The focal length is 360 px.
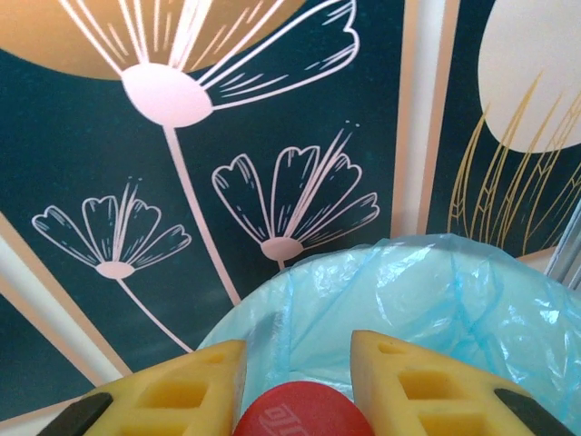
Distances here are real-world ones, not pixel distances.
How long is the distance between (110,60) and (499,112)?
31.4 centimetres

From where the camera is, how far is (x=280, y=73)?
24.7 cm

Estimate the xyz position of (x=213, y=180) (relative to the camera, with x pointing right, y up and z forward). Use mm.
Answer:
(-60, 33, 283)

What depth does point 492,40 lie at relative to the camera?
10.82 inches

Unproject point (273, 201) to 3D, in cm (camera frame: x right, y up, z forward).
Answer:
(-1.4, 1.8, 31.1)

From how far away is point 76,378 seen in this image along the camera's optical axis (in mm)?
379

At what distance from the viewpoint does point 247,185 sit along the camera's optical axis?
294mm

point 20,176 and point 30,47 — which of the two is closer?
point 30,47

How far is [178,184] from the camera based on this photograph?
27.7cm

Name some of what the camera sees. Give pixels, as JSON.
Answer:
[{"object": "red bottle", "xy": [300, 414]}, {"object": "blue bag", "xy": [427, 291]}]

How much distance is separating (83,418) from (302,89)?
9.51 inches

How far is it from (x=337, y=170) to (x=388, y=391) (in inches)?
10.16

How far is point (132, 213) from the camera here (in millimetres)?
281

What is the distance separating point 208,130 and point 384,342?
214 millimetres

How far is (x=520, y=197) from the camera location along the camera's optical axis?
39.8 centimetres

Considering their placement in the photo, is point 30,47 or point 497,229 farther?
point 497,229

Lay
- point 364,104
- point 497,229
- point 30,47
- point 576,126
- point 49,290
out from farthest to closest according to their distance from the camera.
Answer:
1. point 497,229
2. point 576,126
3. point 49,290
4. point 364,104
5. point 30,47

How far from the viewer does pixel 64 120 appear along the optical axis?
22.8cm
